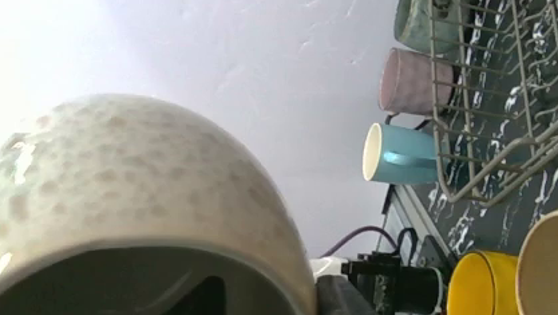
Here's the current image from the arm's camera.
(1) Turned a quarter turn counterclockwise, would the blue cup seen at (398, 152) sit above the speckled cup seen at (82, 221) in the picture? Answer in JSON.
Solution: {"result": "yes"}
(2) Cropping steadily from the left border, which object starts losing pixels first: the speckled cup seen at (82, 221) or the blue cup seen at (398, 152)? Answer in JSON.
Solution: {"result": "the speckled cup"}
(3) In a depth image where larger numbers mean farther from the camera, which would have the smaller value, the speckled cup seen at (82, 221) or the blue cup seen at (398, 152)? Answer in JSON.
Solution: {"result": "the speckled cup"}
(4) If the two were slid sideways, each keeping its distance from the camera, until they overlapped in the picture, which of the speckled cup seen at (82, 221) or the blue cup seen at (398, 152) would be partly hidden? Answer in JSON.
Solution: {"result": "the blue cup"}
